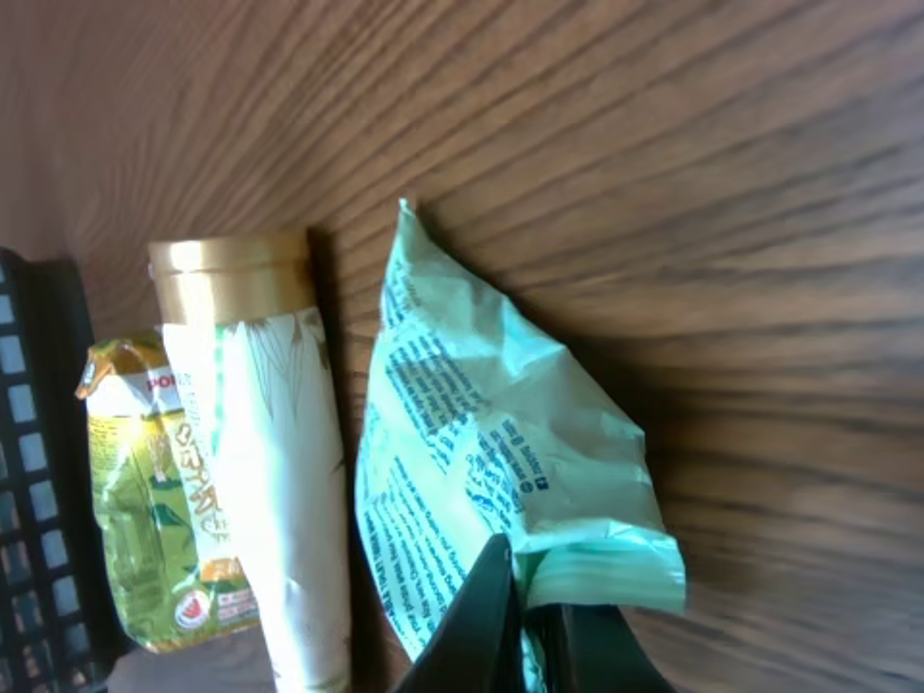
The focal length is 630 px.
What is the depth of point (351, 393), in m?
0.216
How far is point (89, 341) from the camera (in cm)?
49.1
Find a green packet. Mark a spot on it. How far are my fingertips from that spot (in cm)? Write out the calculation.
Where the fingertips would meet: pixel (532, 573), depth ~ 9.5 cm
Green packet: pixel (181, 593), depth ~ 26.3 cm
Ahead = object depth - fingertip depth = 26.3 - 9.5 = 16.8 cm
Right of the fingertips ~ -14.9 cm
Down from the fingertips ~ 7.2 cm
Total distance = sqrt(ahead**2 + right**2 + down**2) = sqrt(16.8**2 + (-14.9)**2 + 7.2**2) = 23.6 cm
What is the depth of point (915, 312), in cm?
9.4
